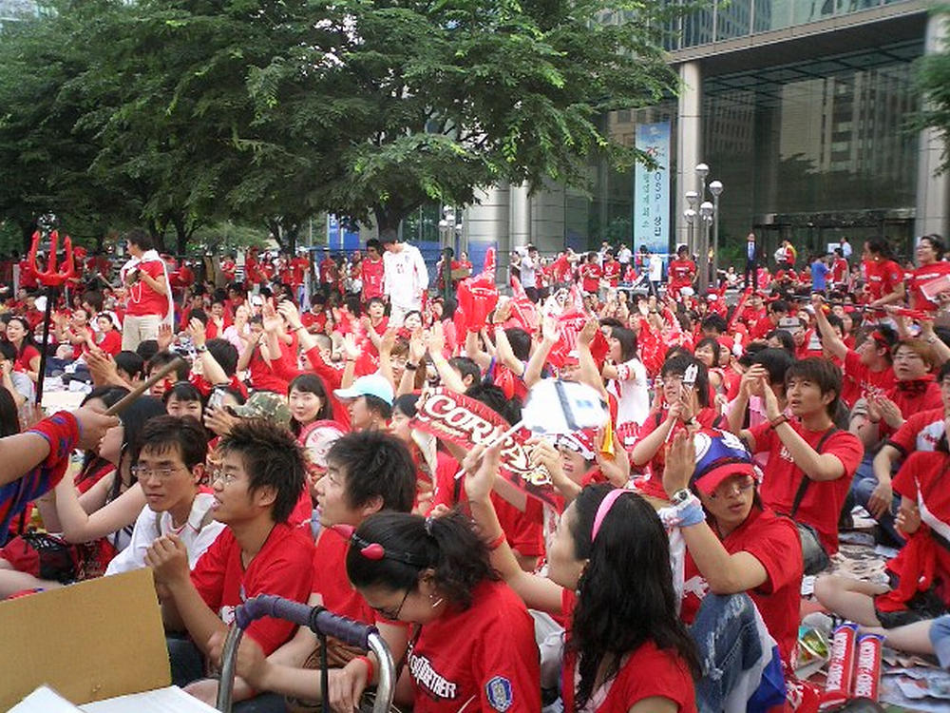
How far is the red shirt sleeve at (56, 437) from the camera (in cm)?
195.0
